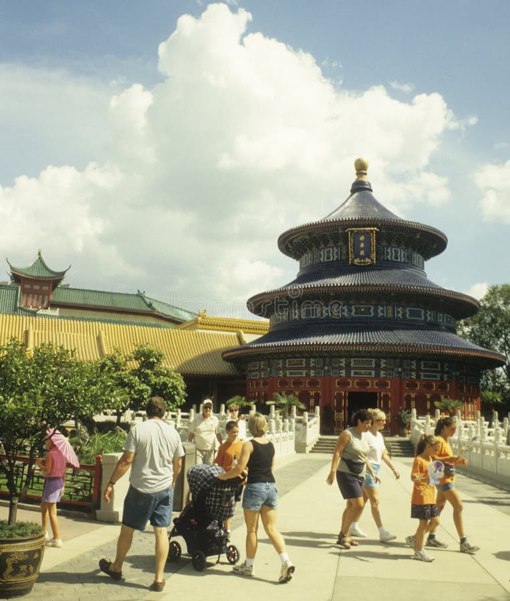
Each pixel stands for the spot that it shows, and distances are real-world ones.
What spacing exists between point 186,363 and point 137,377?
1179 cm

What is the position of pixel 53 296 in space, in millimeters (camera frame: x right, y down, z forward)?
(-22158, -477, 68188)

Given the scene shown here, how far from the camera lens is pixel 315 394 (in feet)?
117

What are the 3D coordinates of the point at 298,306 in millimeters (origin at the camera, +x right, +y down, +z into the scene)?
(2756, 360, 39406)

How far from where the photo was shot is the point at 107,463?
10.1m

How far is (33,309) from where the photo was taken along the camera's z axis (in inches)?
2264

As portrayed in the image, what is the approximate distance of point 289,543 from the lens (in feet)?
28.3

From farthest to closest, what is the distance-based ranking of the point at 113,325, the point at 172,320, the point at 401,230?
the point at 172,320, the point at 113,325, the point at 401,230

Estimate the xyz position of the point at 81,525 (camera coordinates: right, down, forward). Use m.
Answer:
(-2.73, 3.55, 9.80)

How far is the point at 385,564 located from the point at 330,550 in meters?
0.92

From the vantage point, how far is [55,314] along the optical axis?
59.3 meters

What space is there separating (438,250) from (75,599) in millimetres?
40459

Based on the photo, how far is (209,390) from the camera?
4406 centimetres

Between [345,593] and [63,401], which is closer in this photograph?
[345,593]

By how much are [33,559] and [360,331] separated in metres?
30.4

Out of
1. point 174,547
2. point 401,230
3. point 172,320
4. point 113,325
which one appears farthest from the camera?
point 172,320

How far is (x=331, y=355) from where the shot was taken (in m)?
35.6

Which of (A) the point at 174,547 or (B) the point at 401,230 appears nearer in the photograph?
(A) the point at 174,547

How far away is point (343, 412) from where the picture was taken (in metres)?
34.8

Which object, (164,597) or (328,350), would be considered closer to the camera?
(164,597)

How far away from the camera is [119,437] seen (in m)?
17.3

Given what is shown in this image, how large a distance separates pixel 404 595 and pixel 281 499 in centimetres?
679

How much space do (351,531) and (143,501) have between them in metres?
3.94
